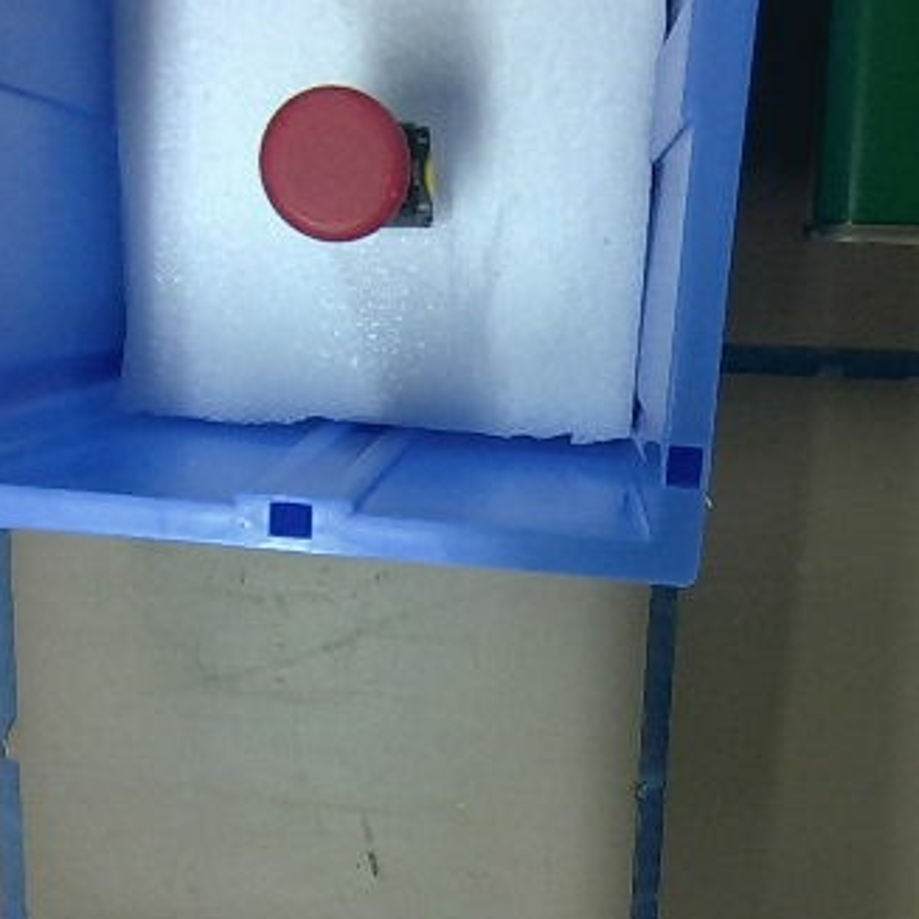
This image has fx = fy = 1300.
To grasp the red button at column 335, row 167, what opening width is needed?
3.7 cm
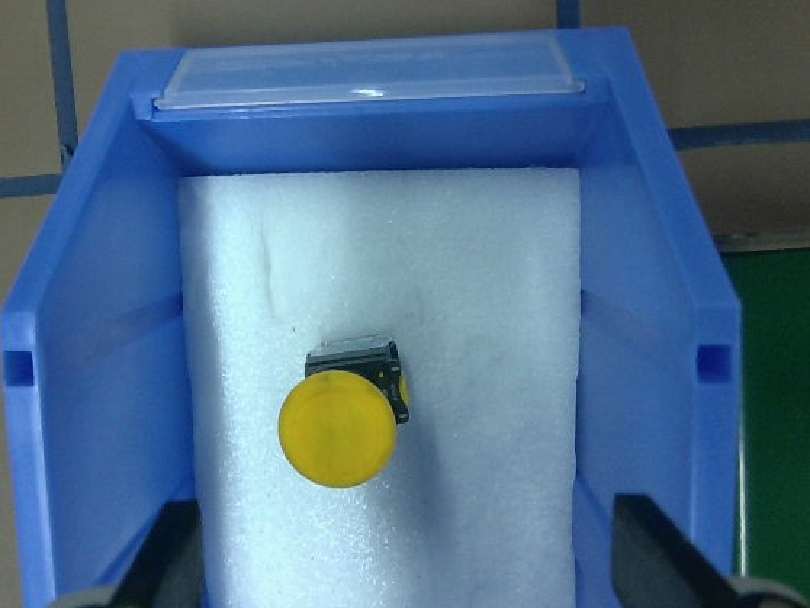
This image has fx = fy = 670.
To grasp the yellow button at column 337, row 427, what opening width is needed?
3.8 cm
